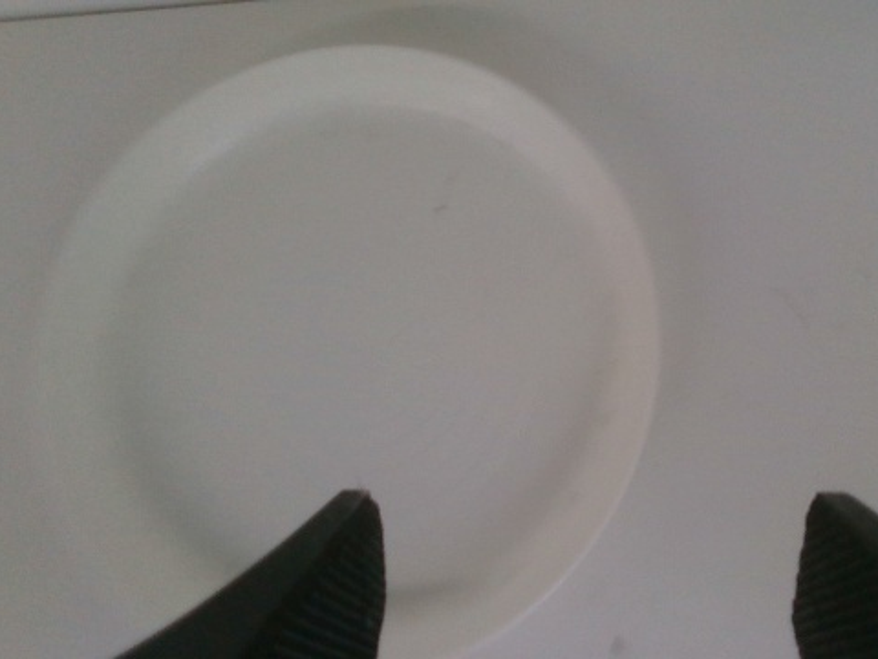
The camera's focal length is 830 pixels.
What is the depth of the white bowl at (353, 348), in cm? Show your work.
Actual size ≈ 19.8 cm
Edges: (37, 340), (658, 361)
Size in pixels = sqrt((658 - 37)^2 + (361 - 340)^2) = 621 px
Distance from the camera = focal length * actual size / size in pixels = 830 * 19.8 / 621 = 26.5 cm
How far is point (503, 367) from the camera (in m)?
0.258
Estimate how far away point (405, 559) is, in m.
0.251
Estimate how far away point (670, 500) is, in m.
0.250
